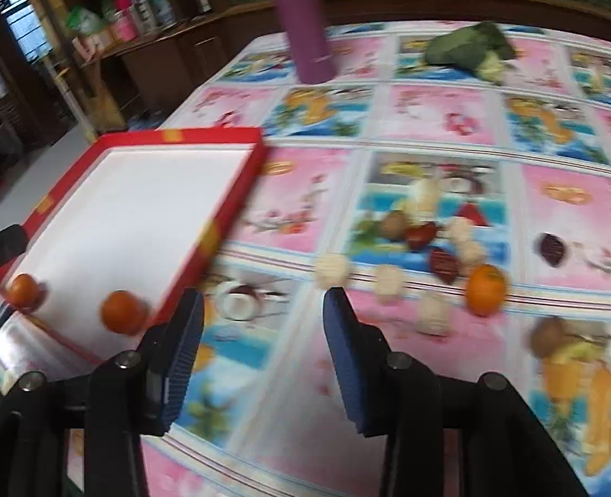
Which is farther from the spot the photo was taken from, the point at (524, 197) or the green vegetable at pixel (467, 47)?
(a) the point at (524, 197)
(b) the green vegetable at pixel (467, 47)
b
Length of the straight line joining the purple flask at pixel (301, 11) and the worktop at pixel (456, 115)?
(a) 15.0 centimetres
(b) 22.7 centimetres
b
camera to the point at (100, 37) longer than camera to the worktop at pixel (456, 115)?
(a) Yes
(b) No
a
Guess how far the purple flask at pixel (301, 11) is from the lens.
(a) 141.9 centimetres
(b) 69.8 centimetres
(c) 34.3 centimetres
c
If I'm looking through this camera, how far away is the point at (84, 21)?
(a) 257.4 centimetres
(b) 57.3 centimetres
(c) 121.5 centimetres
c
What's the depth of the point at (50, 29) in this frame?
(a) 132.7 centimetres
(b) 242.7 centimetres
a
